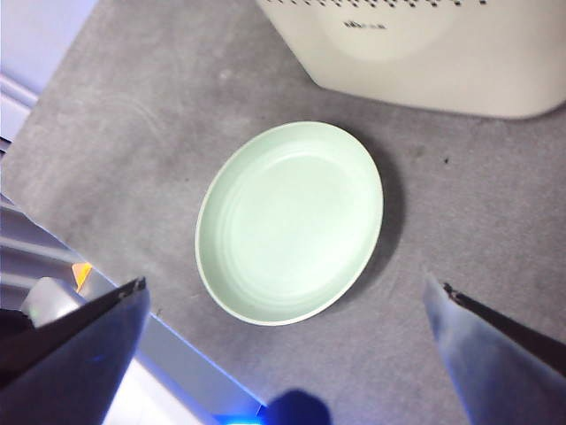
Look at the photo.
Operator: Which is the closer of the two, pixel column 182, row 148 or the plate seen at column 292, row 222?
Robot: The plate seen at column 292, row 222 is closer to the camera.
Operator: Which has the lower depth value, pixel column 174, row 202 or pixel column 240, row 314?
Robot: That's pixel column 240, row 314.
Operator: 26 cm: is pixel column 218, row 54 farther than that from the camera? Return a boolean.
Robot: true
Operator: What's the z-distance of pixel column 375, row 17 from the camera? Round it.
Robot: Approximately 26 cm.
Operator: What's the range from the camera to pixel column 16, row 198? Round it.
Robot: 67 cm.
Operator: How far back from the lens is pixel column 217, row 25? Round it.
Robot: Its depth is about 57 cm.
Operator: how far apart pixel column 240, row 314 and the plate seen at column 292, row 222
Round it.
Robot: Just about 10 cm.
